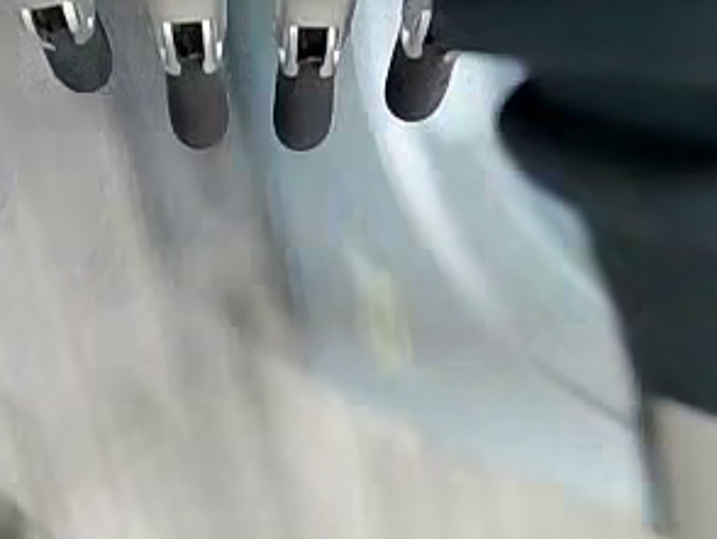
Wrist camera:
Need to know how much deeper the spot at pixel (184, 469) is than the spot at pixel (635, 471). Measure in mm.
218
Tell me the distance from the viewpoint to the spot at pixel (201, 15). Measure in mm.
151
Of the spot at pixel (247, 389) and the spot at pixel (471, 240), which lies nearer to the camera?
spot at pixel (471, 240)
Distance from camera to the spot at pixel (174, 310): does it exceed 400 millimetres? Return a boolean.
True
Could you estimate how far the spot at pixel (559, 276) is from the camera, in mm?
453
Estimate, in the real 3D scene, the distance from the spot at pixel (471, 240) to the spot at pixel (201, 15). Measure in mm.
356
